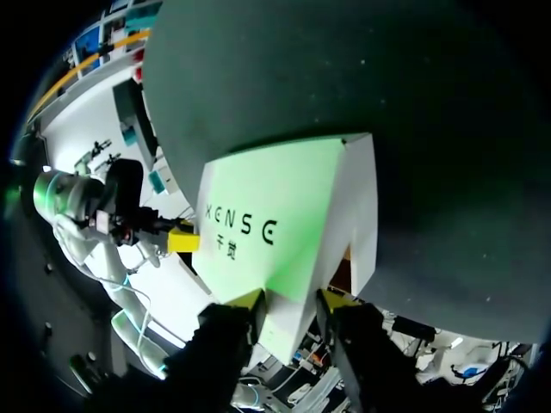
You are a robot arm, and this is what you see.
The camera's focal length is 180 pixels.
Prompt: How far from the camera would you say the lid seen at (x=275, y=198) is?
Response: 10.5 centimeters from the camera.

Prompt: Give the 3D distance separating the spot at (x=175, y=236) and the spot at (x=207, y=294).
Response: roughly 375.7 centimeters

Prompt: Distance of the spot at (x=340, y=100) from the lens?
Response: Its depth is about 10.1 centimeters.

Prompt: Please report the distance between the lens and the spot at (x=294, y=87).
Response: It's 11.5 centimeters away.

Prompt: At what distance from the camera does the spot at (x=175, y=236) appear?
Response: The camera is 17.3 centimeters from the spot at (x=175, y=236).

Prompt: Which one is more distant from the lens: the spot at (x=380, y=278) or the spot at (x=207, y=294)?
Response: Looks like the spot at (x=207, y=294).

